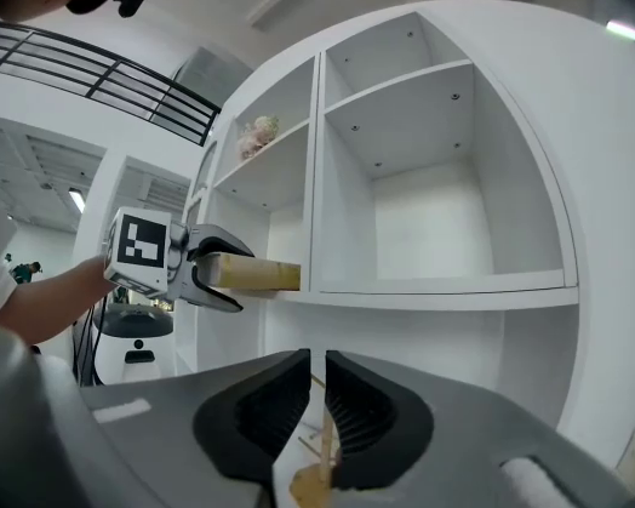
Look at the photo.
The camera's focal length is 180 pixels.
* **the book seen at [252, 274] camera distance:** 22 centimetres.
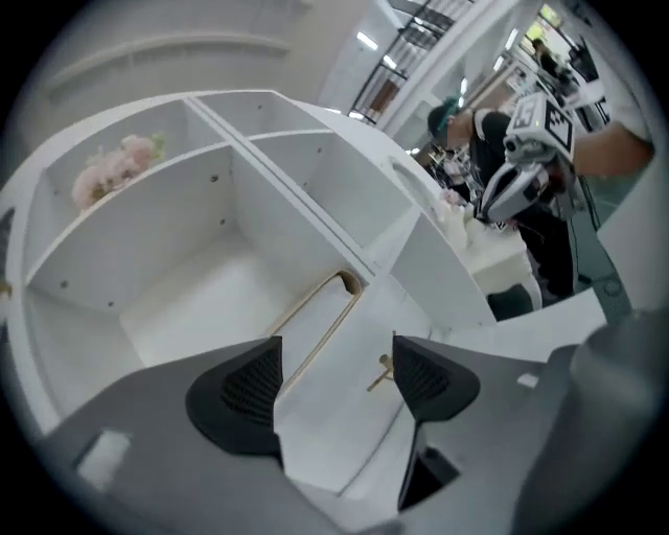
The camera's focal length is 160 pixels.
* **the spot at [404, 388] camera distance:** 7 centimetres.
